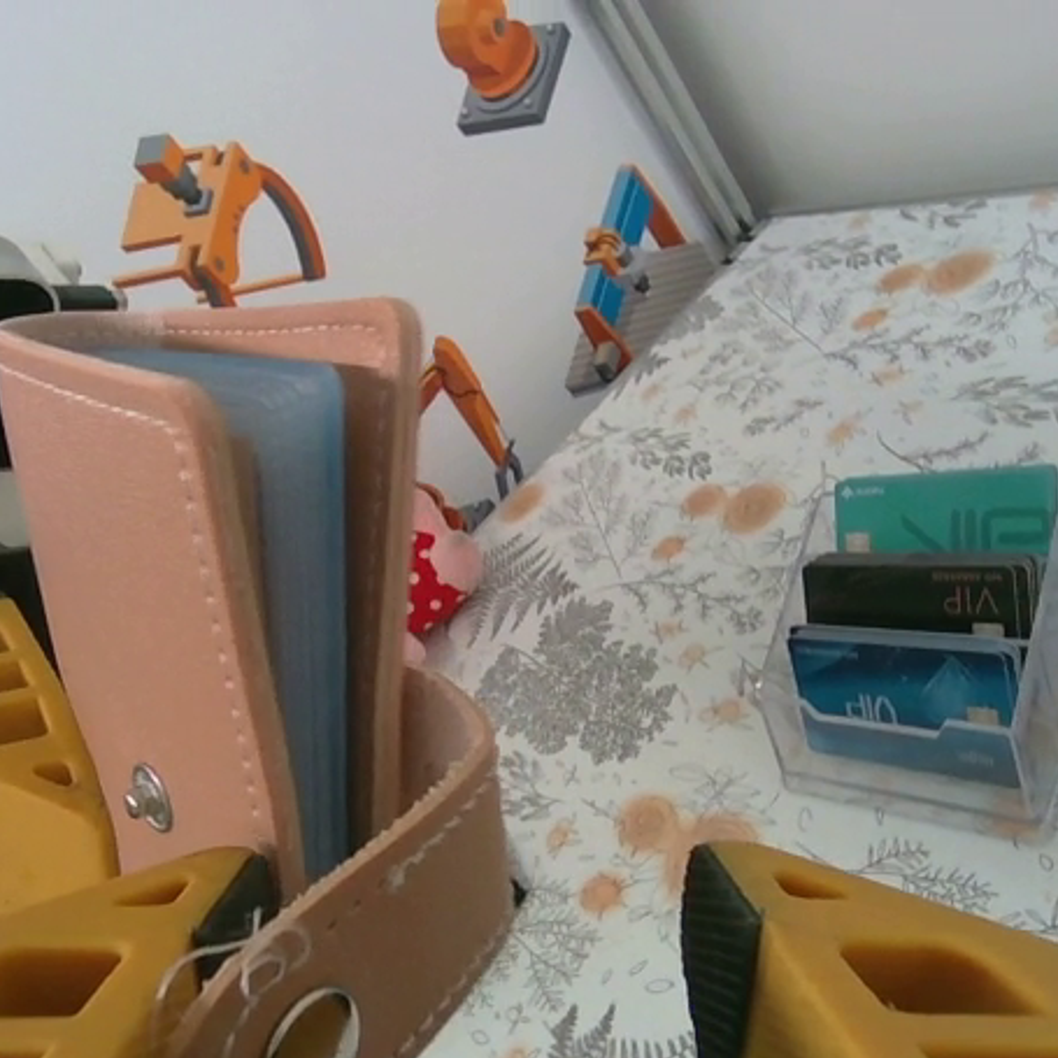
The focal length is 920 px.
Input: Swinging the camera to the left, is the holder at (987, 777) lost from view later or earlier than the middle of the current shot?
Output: earlier
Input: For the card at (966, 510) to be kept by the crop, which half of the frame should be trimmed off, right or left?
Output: left
